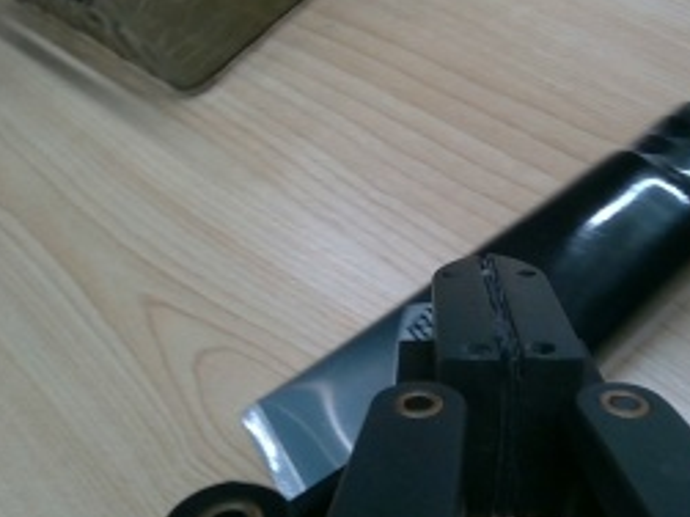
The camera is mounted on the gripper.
Input: Distance of the spot at (158, 353) from the lens?
Output: 7.5 inches
Input: How far does the spot at (273, 31) lie from the point of view of this shot?
Output: 10.2 inches
Input: How far do you reckon the spot at (509, 411) is from the spot at (169, 345)?
Output: 5.5 inches
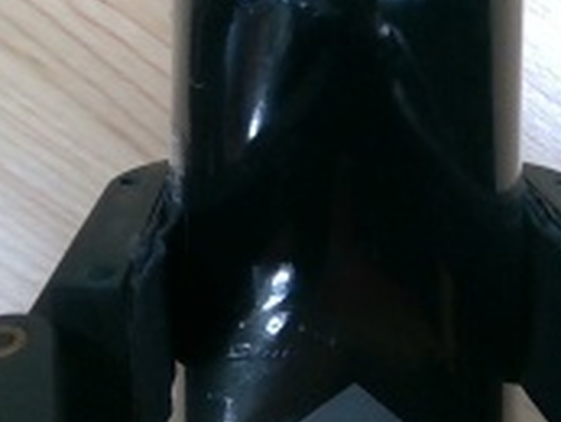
Input: Distance of the spot at (108, 358) from the lens?
Output: 2.9 inches
Input: How far does the spot at (111, 280) lie from the point of view of this shot?
Output: 2.8 inches
Input: How far do you reckon the spot at (111, 280) is from the spot at (465, 102)?
Output: 1.6 inches
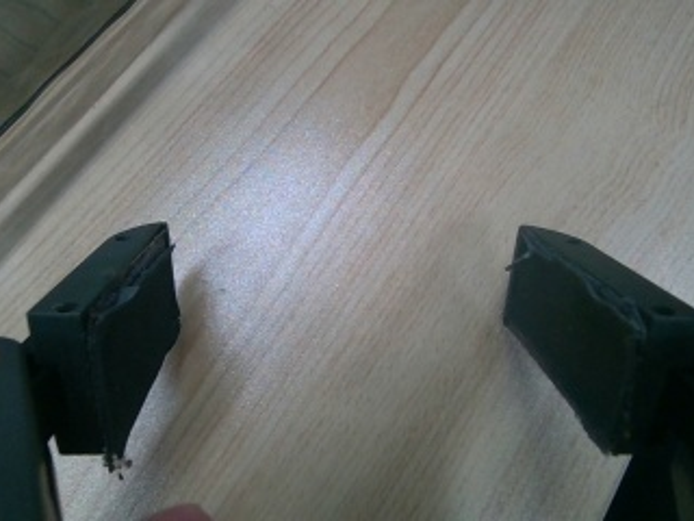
Input: Distance of the spot at (413, 246) from the lens?
Output: 4.6 inches
Input: How far does the spot at (538, 129) lie from the point of view of this shot?
Output: 5.1 inches
Input: How far do you reckon the spot at (204, 213) is from the spot at (636, 135)?
Output: 4.5 inches
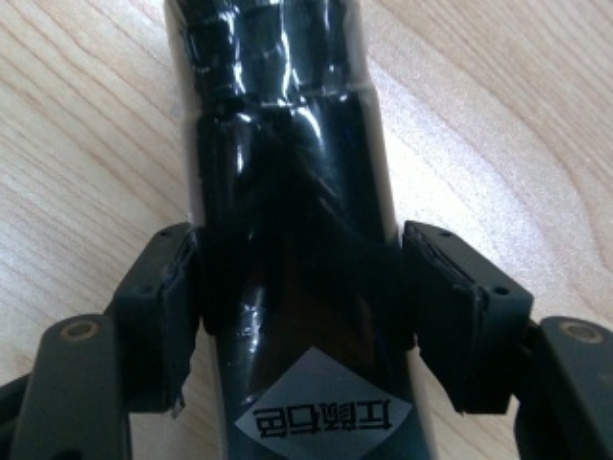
Input: Distance of the spot at (133, 35) from the lens?
Output: 4.0 inches
Input: How far does the spot at (522, 23) lie from the point of view of this shot?
Output: 4.4 inches
Input: How far do you reckon the spot at (301, 215) is from the spot at (332, 434)?
Output: 1.6 inches
